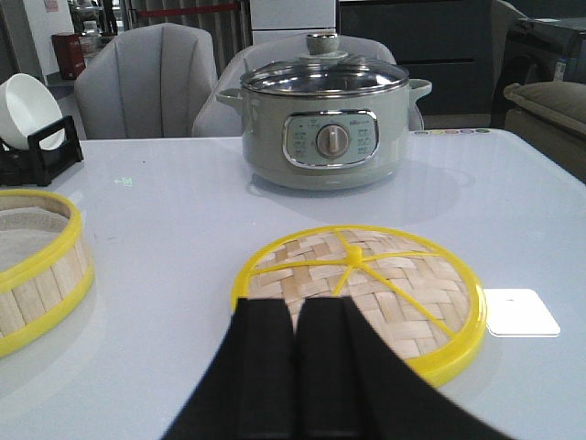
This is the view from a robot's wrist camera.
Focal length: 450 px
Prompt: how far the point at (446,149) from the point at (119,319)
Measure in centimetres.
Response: My estimate is 58.8 centimetres.

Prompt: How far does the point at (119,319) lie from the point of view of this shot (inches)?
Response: That's 15.8 inches.

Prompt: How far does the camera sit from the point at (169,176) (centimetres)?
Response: Roughly 70.6 centimetres from the viewpoint.

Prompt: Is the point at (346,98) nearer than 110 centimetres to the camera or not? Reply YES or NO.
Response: YES

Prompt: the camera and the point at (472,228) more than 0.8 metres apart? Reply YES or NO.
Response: NO

